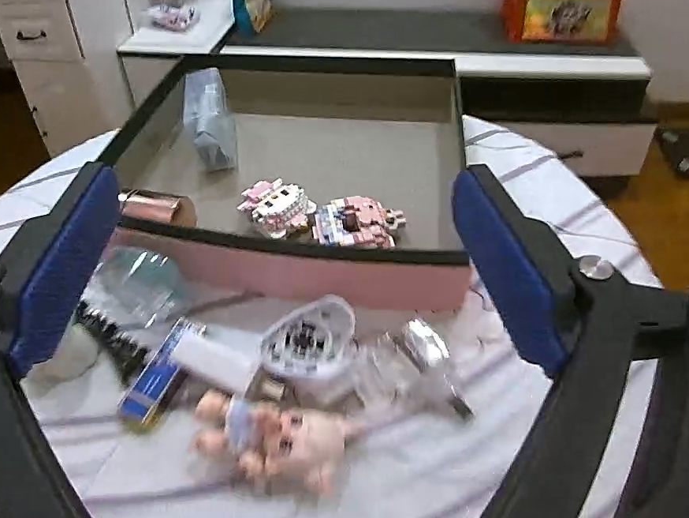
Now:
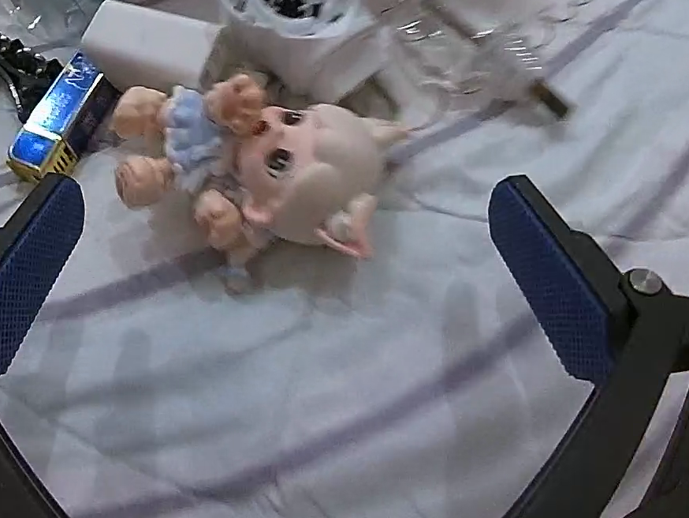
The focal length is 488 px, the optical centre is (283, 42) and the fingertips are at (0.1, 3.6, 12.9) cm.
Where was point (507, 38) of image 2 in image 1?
[443, 365]
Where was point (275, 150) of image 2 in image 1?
[284, 440]
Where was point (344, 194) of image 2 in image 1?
[319, 462]
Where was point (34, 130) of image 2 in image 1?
[136, 396]
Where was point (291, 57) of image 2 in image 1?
[299, 382]
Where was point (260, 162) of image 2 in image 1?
[276, 443]
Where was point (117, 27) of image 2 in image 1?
[193, 354]
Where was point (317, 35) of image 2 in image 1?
[316, 371]
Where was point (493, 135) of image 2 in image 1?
[421, 424]
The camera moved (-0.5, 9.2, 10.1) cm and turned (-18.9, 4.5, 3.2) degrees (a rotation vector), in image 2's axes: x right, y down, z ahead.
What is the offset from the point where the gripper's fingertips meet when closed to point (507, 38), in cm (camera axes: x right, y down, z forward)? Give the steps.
Same point in image 1: (443, 365)
Lens distortion: too large to triangulate
Depth by eye: about 16.3 cm
Right of the camera: about 8.1 cm
Down from the camera: about -0.2 cm
Offset = (right, down, depth) - fingertips = (8.1, -0.2, 16.3) - (0.1, 3.6, 12.9) = (8.0, -3.8, 3.4) cm
If I closed now, would that point be between the fingertips? no
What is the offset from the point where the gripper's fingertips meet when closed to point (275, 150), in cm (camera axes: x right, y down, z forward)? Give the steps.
Same point in image 1: (284, 440)
Lens distortion: too large to triangulate
Depth by eye: about 11.9 cm
Right of the camera = (x - centre x) * depth / focal length = (275 - 283) * 11.9 / 488 = -0.2 cm
Down from the camera = (y - centre y) * depth / focal length = (150 - 42) * 11.9 / 488 = 2.6 cm
Offset = (right, down, depth) - fingertips = (-0.2, 2.6, 11.9) - (0.1, 3.6, 12.9) = (-0.3, -1.0, -1.0) cm
If I closed now, would that point be between the fingertips? maybe
